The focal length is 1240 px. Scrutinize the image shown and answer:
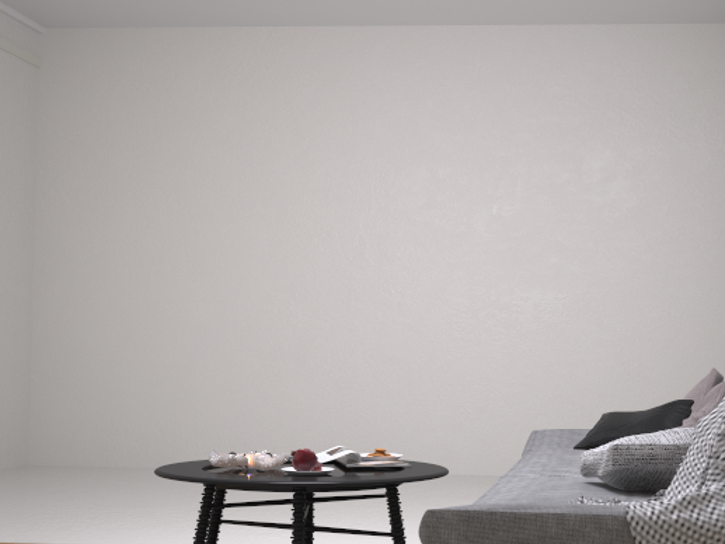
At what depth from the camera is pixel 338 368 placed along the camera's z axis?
29.5ft

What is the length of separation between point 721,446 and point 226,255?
269 inches

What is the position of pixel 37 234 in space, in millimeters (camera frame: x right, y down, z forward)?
(-2361, -263, 9520)

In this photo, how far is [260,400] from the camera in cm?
909

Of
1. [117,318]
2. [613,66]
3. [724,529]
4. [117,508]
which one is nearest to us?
[724,529]

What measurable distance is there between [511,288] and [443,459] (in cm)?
131

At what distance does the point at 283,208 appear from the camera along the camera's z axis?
9.15 meters

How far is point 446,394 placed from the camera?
8804mm

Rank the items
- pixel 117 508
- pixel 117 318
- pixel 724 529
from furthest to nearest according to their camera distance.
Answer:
1. pixel 117 318
2. pixel 117 508
3. pixel 724 529

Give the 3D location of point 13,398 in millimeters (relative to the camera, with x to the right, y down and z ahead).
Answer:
(-2460, 910, 9195)

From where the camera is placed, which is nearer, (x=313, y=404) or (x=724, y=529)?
(x=724, y=529)

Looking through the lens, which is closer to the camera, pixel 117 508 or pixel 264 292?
pixel 117 508

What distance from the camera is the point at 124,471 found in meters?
8.90

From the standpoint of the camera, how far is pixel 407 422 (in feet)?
29.0

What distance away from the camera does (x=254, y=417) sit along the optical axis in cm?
909

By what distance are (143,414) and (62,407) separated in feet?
2.02

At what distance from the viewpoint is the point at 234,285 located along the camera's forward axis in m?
9.18

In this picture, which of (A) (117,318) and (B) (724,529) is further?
(A) (117,318)

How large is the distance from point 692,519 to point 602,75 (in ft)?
22.0

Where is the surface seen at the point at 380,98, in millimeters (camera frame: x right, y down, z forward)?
(138, -1243, 9062)

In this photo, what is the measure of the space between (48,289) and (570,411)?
392cm

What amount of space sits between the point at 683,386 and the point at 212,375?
133 inches

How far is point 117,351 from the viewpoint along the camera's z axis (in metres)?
9.33
